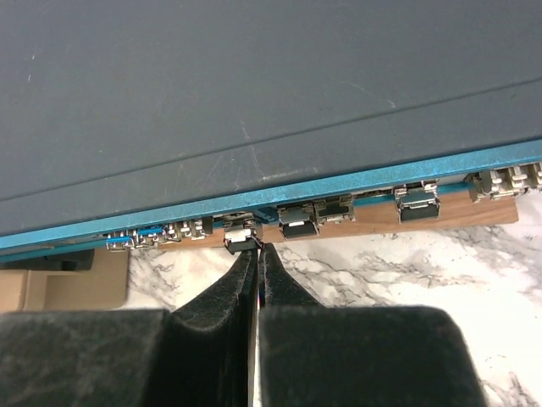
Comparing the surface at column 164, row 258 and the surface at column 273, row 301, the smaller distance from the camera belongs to the surface at column 273, row 301.
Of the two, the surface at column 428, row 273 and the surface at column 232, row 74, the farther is the surface at column 428, row 273.
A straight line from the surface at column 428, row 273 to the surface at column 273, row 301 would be 33 centimetres long.
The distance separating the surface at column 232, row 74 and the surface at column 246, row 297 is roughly 8 centimetres.
